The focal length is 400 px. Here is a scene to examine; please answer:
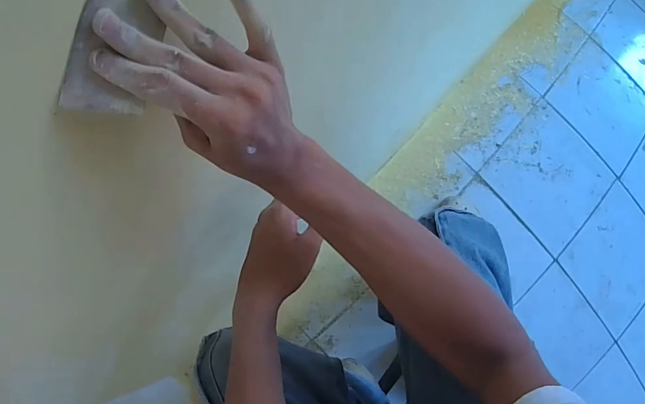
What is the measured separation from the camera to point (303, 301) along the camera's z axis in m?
1.025

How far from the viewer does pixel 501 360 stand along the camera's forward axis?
26.9 cm

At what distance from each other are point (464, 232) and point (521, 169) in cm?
65.1

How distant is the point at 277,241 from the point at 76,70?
0.814 feet

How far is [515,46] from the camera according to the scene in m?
0.974

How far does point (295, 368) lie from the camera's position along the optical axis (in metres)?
0.440

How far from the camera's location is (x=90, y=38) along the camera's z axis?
0.201 metres

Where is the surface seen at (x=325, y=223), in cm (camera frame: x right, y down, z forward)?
(0.2, 1.7, 31.5)

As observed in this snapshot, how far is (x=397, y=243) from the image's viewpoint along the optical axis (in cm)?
31.1

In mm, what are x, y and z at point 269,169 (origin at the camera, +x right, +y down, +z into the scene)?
(-38, -24, 291)

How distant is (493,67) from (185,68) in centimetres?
97.9

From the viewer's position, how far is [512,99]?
37.92 inches

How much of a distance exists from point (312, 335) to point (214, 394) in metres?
0.618

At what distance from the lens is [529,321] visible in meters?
0.868

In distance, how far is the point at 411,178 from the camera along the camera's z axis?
98.8cm

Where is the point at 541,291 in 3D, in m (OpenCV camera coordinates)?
(0.558, 0.203, 0.877)
